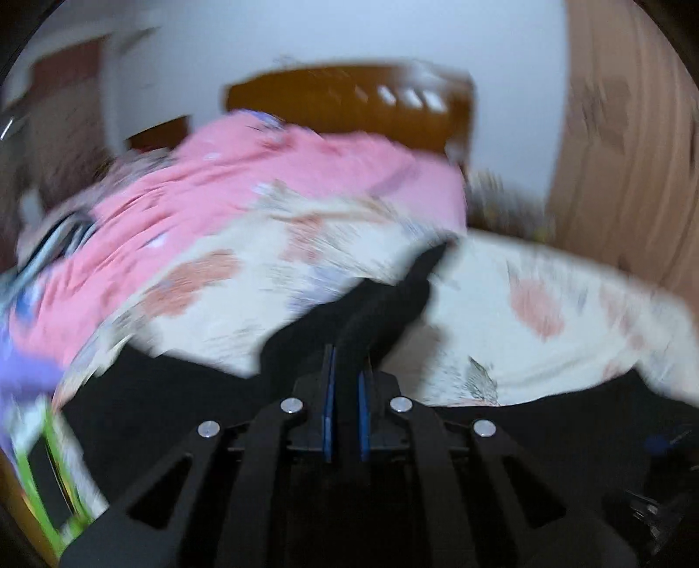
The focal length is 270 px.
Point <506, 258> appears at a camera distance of 365 mm.
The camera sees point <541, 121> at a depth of 1078 mm.
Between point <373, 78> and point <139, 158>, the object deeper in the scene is point <139, 158>.
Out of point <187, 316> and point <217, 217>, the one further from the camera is point <217, 217>.
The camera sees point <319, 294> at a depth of 321 mm.
